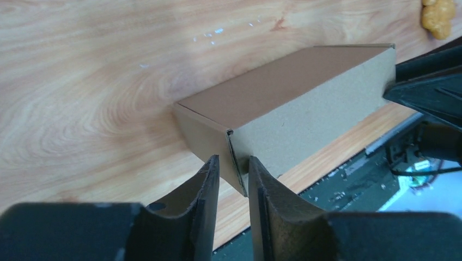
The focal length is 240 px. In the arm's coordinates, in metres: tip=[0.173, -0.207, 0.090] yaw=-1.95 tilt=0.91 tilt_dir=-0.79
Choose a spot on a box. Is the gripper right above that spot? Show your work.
Box: at (276, 112)
Going straight down, the gripper lands at: (232, 160)
Error right in the image ≈ 0.026 m
Error up in the image ≈ 0.031 m
Image right, in the arm's axes = (cos(yaw), sin(yaw)) = (cos(-1.95), sin(-1.95)) = (-0.370, -0.929)
Image up, in the arm's axes = (-sin(yaw), cos(yaw)) = (0.929, -0.370)
Move = error right × image right + error up × image up = 0.026 × (-0.370, -0.929) + 0.031 × (0.929, -0.370) = (0.019, -0.036) m
Goal = tip + move = (0.173, -0.207) + (0.019, -0.036) = (0.192, -0.243) m
Distance to move = √(0.019² + (-0.036)²) = 0.041 m
Lined up (within 0.02 m)? 0.041 ≥ 0.02, so no
